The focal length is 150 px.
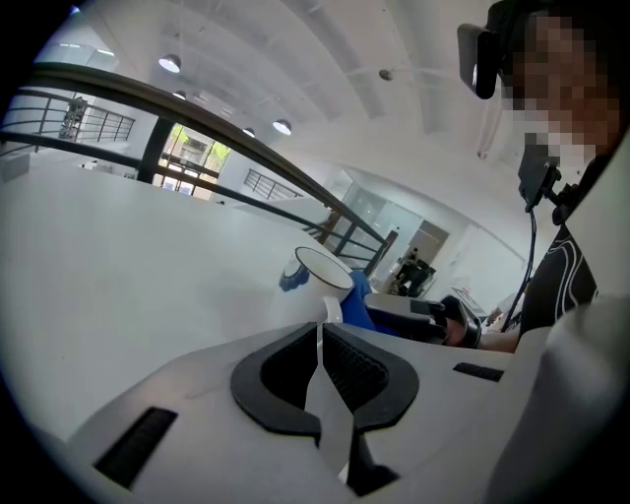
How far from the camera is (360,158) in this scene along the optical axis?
346.5 centimetres

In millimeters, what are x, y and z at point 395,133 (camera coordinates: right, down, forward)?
(1911, -2944, 2909)

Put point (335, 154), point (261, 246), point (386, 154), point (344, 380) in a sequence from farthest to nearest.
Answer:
1. point (335, 154)
2. point (386, 154)
3. point (261, 246)
4. point (344, 380)

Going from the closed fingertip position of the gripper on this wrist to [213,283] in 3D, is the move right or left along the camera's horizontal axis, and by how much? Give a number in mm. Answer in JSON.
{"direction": "left", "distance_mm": 158}

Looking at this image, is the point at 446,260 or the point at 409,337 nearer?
the point at 409,337

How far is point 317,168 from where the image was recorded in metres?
4.367

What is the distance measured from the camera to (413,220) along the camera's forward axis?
4180mm

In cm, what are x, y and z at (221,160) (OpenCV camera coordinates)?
(-385.2, -358.6, 478.7)

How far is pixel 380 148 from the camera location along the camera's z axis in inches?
124.00

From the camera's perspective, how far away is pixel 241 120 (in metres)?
4.301

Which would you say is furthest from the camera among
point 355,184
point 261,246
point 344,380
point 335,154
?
point 355,184

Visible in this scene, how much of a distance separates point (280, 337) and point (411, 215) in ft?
17.095

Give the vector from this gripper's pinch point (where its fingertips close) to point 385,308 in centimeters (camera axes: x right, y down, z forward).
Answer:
(6.4, 0.9, 3.7)

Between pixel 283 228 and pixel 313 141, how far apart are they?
16.429 ft

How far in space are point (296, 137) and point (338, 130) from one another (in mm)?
1671

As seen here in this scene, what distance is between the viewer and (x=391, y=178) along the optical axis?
307.2 centimetres

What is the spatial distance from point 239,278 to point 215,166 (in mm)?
6812

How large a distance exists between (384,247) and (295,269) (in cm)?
313.0

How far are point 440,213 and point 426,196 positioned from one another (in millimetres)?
1251

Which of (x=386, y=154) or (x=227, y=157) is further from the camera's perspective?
(x=227, y=157)

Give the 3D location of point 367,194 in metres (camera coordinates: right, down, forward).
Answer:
(1.710, -1.977, 4.890)

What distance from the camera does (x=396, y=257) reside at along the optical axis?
176.76 inches

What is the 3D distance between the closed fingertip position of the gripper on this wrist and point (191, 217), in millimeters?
380

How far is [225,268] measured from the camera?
0.745 feet

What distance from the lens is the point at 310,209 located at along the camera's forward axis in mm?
2966

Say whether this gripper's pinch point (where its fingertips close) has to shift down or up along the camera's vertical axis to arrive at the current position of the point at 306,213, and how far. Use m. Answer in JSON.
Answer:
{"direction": "up", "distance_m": 0.814}

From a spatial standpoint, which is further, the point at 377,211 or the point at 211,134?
the point at 377,211
